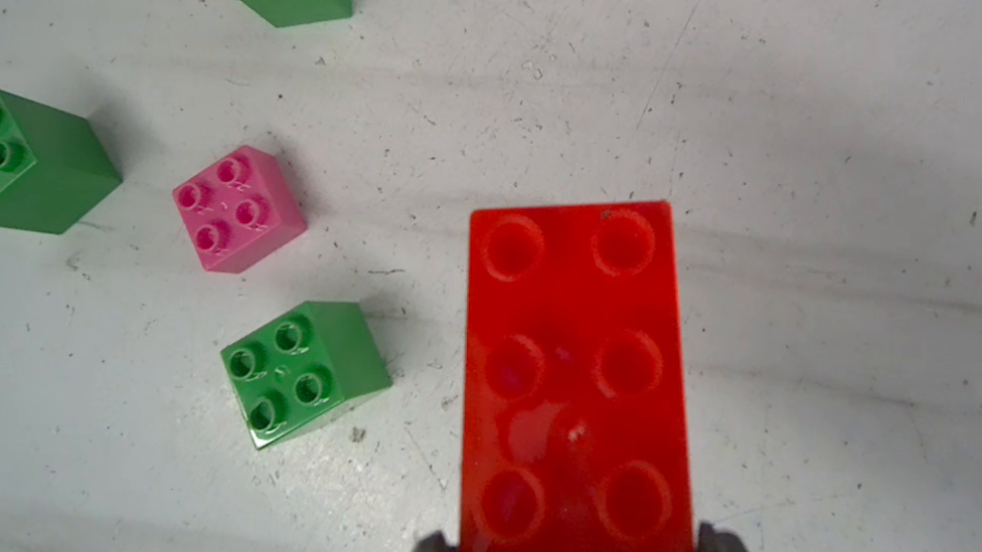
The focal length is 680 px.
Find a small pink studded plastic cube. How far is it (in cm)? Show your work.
Position in the image: (238, 204)
Opposite edges: (216, 162), (260, 257)
Size in pixels = √((260 − 216)² + (257 − 162)²) = 105 px
Real size ≈ 3.5 cm
Depth = focal length × real size ÷ size in pixels = 680 × 3.5 ÷ 105 = 22.7 cm
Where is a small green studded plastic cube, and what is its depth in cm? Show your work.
Position in the image: (306, 363)
Opposite edges: (278, 317), (327, 416)
Size in pixels = √((327 − 278)² + (416 − 317)²) = 110 px
Real size ≈ 3.2 cm
Depth = focal length × real size ÷ size in pixels = 680 × 3.2 ÷ 110 = 19.8 cm
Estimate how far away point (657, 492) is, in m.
0.09
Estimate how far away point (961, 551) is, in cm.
21.6
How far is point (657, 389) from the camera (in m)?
0.10
